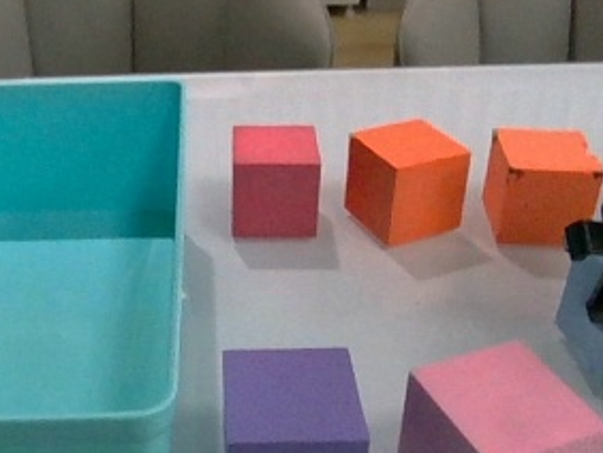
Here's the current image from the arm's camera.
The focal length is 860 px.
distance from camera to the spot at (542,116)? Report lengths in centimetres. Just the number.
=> 79.1
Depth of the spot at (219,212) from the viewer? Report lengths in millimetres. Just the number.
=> 627
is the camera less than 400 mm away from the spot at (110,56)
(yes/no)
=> No
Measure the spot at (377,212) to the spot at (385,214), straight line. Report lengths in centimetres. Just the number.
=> 0.9
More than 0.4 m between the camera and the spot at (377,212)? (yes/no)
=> Yes
